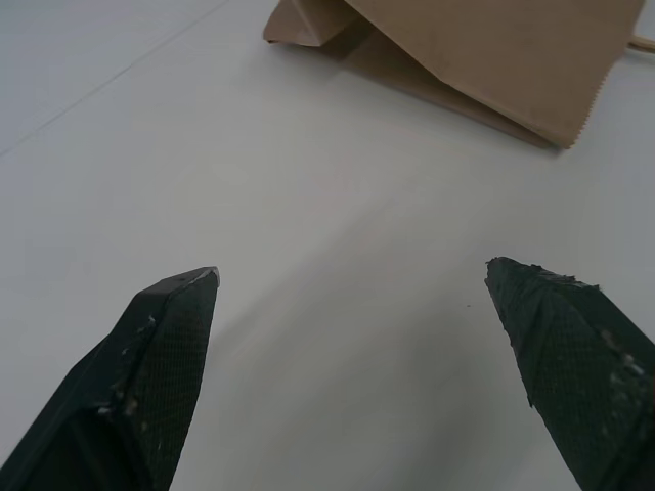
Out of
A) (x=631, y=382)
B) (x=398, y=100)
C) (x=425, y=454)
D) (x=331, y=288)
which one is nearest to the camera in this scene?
(x=631, y=382)

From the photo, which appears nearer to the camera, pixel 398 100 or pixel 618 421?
pixel 618 421

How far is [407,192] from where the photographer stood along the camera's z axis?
0.539 feet

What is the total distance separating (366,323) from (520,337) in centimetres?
5.8

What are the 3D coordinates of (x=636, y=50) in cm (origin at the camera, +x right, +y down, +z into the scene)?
(13.6, -8.7, 17.6)

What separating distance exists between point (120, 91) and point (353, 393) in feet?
0.721

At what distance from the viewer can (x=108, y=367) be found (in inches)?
2.38

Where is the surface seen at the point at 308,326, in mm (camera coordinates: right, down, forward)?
(-6, 28, 142)

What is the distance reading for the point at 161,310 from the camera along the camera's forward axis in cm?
7.0

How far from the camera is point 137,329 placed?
0.066m

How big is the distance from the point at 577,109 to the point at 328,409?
5.85 inches

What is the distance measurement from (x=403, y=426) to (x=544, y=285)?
0.062 metres

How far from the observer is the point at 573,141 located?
0.504 feet

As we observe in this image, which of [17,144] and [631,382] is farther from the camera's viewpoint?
[17,144]

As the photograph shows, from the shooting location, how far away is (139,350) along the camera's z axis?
63 mm

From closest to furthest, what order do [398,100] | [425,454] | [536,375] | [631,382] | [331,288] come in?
[631,382] → [536,375] → [425,454] → [331,288] → [398,100]

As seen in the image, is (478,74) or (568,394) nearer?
(568,394)

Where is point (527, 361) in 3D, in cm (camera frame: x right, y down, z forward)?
(4.2, 2.4, 8.5)

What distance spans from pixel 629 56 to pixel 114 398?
8.98 inches

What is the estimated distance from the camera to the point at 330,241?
0.160 m

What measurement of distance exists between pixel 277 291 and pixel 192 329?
0.229 feet

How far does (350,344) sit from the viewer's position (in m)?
0.135

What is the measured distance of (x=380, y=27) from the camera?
156 mm
